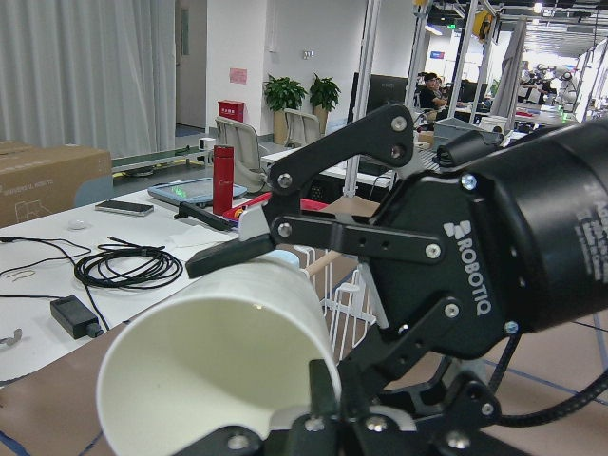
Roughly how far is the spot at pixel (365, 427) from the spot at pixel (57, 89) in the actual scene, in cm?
413.3 cm
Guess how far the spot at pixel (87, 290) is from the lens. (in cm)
92.8 cm
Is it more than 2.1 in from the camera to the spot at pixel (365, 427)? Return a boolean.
true
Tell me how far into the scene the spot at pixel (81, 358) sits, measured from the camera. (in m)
0.619 m
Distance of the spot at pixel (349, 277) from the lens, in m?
0.937 m
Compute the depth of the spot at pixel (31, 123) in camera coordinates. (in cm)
341.8 cm
